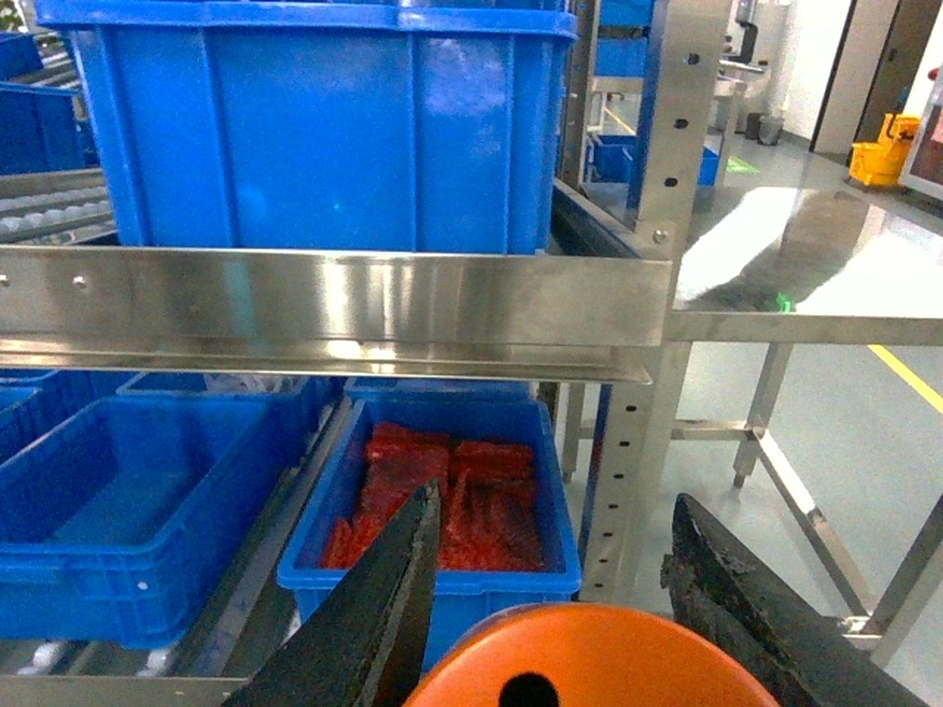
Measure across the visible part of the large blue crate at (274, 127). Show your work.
True size ~ 31.8 cm
Opposite edges: (95, 127), (556, 127)
Size in the image = 556 - 95 = 461 px
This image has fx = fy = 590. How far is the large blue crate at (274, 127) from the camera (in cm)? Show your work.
Distance from the camera = focal length * true size / size in the image = 590 * 31.8 / 461 = 40.7 cm
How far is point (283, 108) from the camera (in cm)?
39.2
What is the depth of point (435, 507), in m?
0.097
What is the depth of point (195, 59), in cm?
38.0
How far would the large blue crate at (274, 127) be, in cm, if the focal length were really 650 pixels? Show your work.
Distance from the camera = focal length * true size / size in the image = 650 * 31.8 / 461 = 44.8 cm
